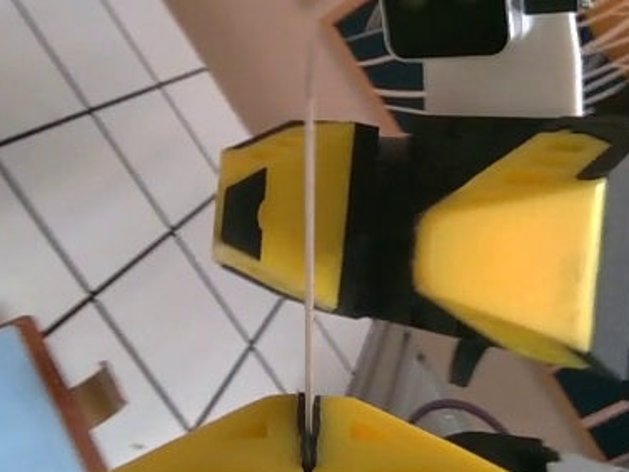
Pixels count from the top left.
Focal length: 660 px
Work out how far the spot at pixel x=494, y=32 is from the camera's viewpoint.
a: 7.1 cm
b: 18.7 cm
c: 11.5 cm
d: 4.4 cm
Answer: b
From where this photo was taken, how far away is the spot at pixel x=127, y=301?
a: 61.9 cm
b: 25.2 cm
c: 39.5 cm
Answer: c
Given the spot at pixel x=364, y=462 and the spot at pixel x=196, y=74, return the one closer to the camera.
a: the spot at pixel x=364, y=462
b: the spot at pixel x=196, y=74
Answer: a
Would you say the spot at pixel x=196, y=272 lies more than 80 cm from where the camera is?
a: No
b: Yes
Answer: a
